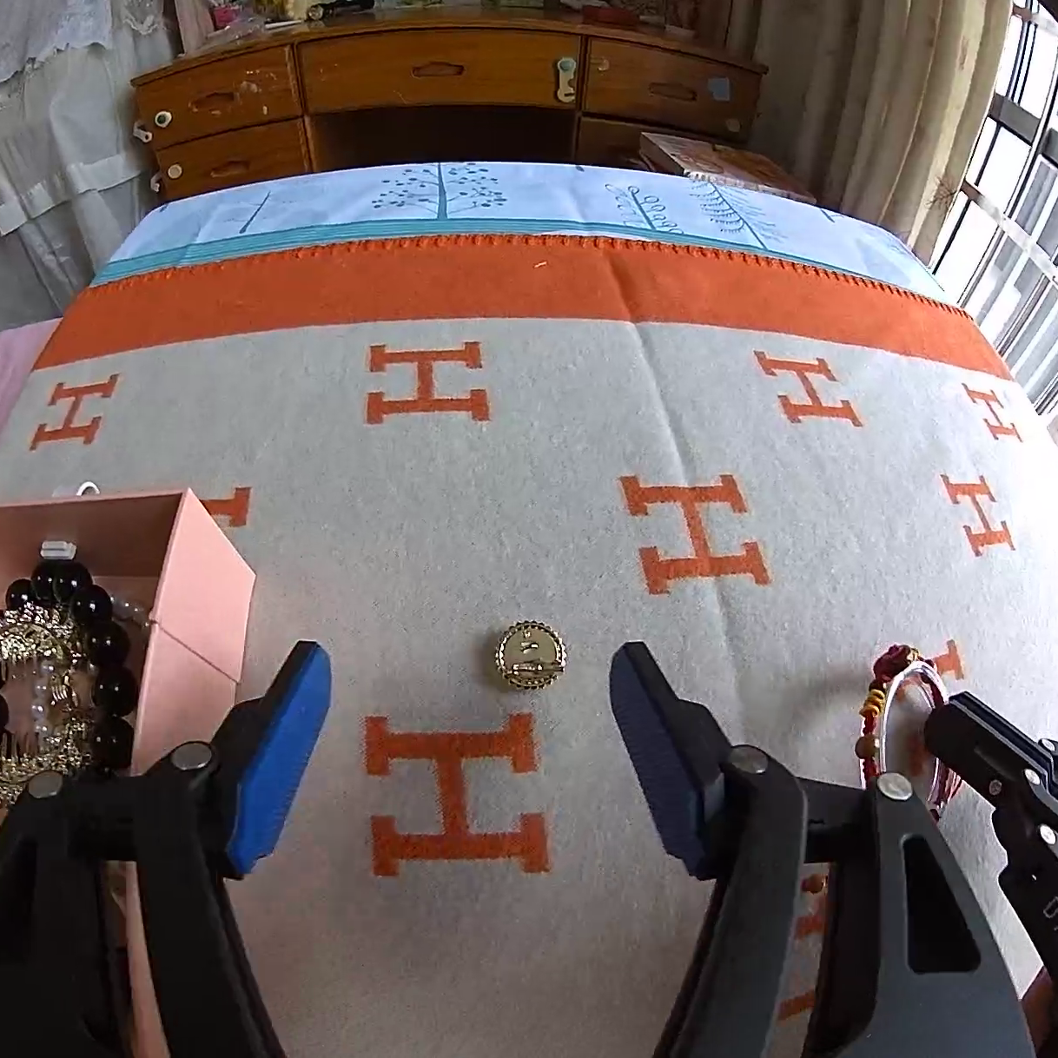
Determine the physical width of the round gold brooch. [cm] Roughly is fine. Don't use digits.
Two centimetres
In terms of depth, which comes first from the camera: the open pink box or the round gold brooch?
The open pink box
